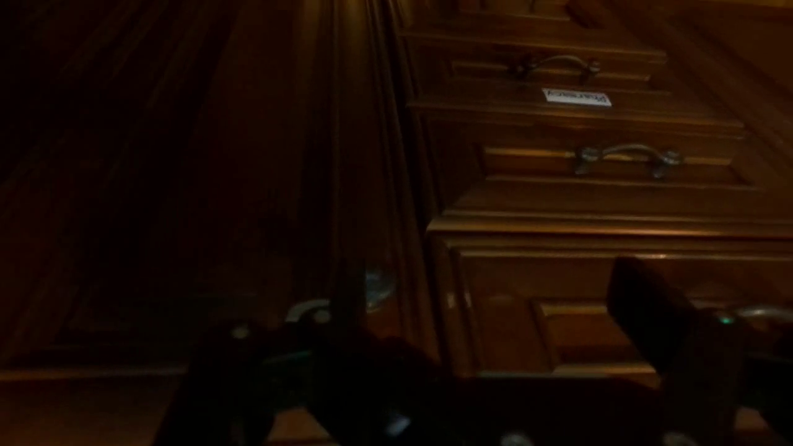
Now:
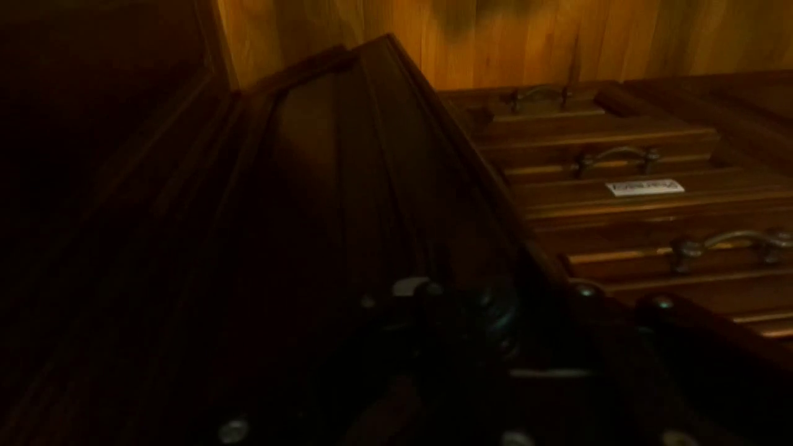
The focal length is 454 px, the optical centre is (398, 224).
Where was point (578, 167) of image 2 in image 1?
[523, 69]
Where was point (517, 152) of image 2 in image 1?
[471, 46]
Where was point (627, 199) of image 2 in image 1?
[556, 105]
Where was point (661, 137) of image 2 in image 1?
[612, 53]
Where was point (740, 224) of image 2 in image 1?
[646, 141]
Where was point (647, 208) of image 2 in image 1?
[571, 116]
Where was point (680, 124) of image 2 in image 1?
[635, 43]
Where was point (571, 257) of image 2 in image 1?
[487, 149]
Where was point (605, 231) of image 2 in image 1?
[525, 131]
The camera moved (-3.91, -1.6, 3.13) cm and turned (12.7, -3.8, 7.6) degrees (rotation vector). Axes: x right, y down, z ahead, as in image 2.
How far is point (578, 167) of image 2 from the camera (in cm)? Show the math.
Same point in image 1: (523, 69)
Lens distortion: small
Without the rotation = (523, 69) rotated by (-12.7, 3.8, -7.6) degrees = (534, 157)
Disparity in x = 534 - 578 = -44 px
Pixels from centre = 534 - 398 = 136 px
Depth = (focal length * move right - pixels from centre * move ahead) / disparity = (454 * (-3.91) - 136 * 3.13) / (-44) = (-1775.14 - 425.68) / (-44) = -2200.82 / (-44) = 50.0 cm
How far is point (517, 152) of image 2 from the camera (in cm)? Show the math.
Same point in image 1: (471, 46)
Lens distortion: small
Without the rotation = (471, 46) rotated by (-12.7, 3.8, -7.6) degrees = (480, 144)
Disparity in x = 480 - 517 = -37 px
Pixels from centre = 480 - 398 = 82 px
Depth = (focal length * move right - pixels from centre * move ahead) / disparity = (454 * (-3.91) - 82 * 3.13) / (-37) = (-1775.14 - 256.66) / (-37) = -2031.8 / (-37) = 54.9 cm
